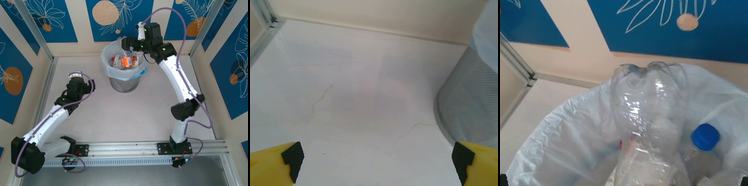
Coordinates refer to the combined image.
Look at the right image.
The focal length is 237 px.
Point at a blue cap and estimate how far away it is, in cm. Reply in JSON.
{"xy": [705, 137], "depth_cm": 29.3}
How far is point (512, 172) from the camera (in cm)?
25.0
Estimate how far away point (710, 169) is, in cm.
30.3
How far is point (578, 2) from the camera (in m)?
0.462
